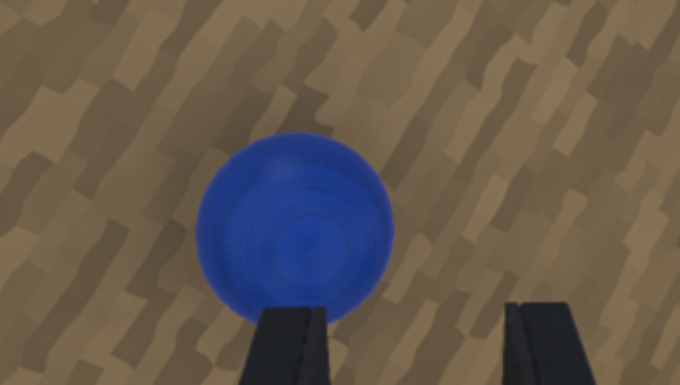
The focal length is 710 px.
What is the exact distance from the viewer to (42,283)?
26.5 cm

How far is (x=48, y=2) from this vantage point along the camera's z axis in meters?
0.249

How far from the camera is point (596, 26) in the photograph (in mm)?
289

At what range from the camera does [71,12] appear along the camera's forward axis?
0.251 metres
